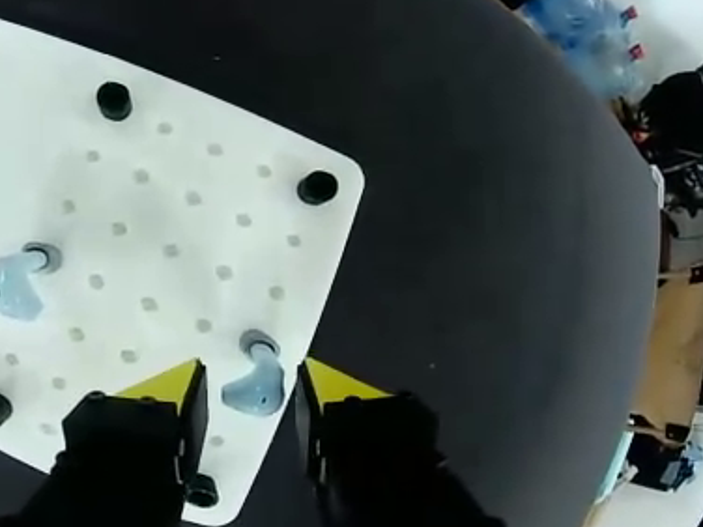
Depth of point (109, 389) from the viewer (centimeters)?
11.2
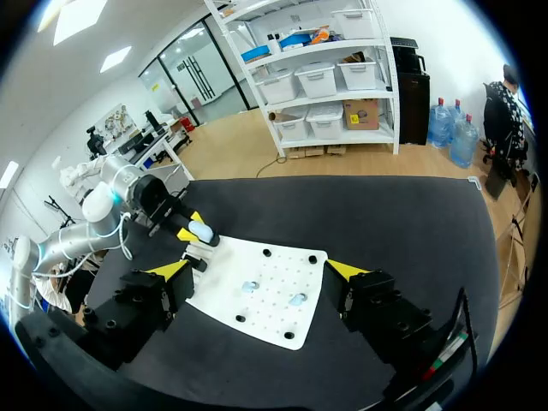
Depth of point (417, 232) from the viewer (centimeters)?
21.4
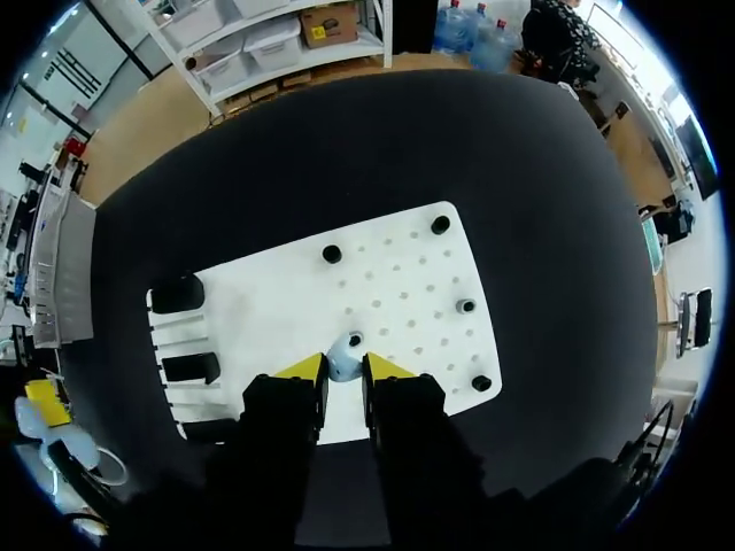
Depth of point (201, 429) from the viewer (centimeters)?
13.6
